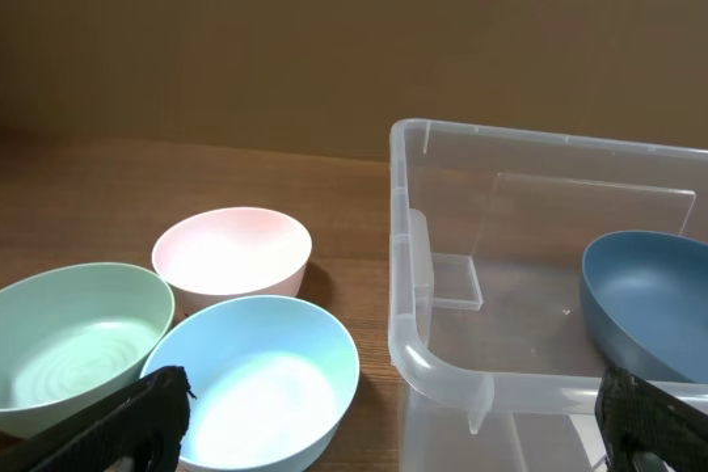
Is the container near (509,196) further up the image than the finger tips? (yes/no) yes
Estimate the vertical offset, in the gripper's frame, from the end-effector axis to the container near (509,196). down 67 mm
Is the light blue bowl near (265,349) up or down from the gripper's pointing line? down
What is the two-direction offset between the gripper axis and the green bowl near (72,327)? left 228 mm, then down 116 mm
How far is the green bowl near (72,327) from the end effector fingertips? 306 mm
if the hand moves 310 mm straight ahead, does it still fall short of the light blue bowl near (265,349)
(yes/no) no
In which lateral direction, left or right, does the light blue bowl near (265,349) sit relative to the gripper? left
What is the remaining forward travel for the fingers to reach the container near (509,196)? 299 mm
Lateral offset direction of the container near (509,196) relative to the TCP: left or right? right
